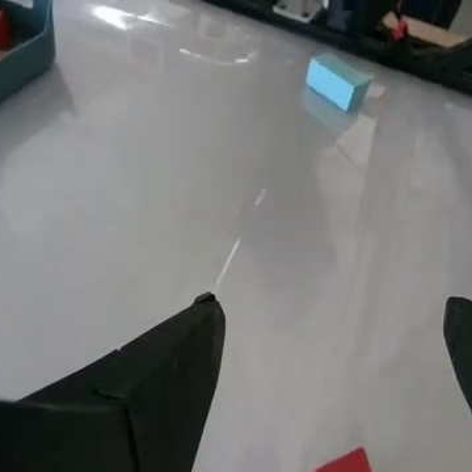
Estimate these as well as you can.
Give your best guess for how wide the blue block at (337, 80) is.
My estimate is 3.9 cm.
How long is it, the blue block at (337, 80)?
It comes to about 6.7 cm.
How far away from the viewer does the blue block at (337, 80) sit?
It's roughly 44.2 cm from the lens.
